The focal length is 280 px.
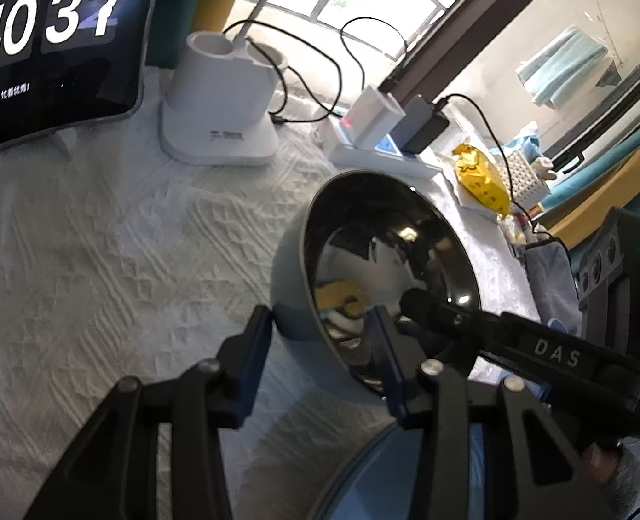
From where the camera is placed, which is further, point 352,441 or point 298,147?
point 298,147

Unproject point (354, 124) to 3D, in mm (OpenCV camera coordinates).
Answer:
(35, -136, 259)

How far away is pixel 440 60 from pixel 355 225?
387mm

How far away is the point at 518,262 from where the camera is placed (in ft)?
1.420

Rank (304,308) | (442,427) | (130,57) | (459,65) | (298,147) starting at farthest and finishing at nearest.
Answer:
(459,65)
(298,147)
(130,57)
(304,308)
(442,427)

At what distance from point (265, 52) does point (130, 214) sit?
0.154 m

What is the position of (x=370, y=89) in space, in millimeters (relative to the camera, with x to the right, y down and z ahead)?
(49, -164, 233)

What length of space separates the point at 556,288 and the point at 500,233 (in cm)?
18.6

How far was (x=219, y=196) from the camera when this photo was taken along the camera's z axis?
0.620 ft

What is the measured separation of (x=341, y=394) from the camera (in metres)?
0.110

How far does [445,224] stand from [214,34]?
8.99 inches

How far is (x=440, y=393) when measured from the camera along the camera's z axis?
67mm

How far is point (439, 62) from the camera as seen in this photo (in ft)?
1.137

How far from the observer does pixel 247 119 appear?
0.215 metres

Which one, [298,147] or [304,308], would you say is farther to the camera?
[298,147]

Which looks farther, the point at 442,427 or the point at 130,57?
the point at 130,57

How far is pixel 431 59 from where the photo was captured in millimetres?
352

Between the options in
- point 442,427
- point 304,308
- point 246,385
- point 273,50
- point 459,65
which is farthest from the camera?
point 459,65

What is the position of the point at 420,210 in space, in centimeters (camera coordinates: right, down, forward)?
(6.3, -3.0, 16.6)

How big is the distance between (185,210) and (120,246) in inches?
2.01

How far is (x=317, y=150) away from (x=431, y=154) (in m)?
0.193

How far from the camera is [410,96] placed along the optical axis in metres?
0.414

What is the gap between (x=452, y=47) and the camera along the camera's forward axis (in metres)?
0.317
